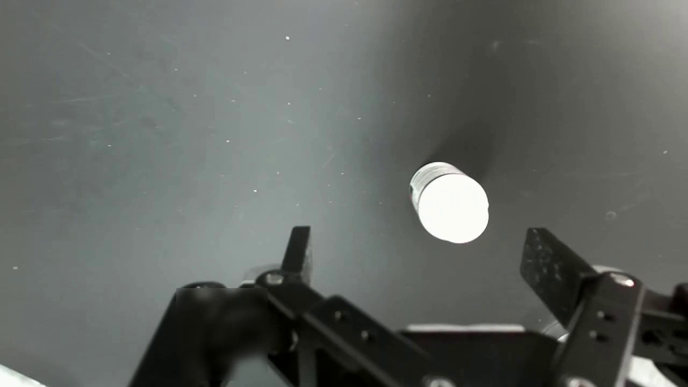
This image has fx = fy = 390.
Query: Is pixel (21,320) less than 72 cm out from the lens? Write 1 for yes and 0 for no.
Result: 1
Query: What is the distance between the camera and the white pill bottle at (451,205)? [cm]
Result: 31.7 cm
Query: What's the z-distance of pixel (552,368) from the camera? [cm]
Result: 8.1 cm
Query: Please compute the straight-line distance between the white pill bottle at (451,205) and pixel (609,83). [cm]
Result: 20.6 cm
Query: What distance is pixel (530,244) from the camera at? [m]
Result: 0.157 m
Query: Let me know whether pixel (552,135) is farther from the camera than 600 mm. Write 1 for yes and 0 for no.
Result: 0
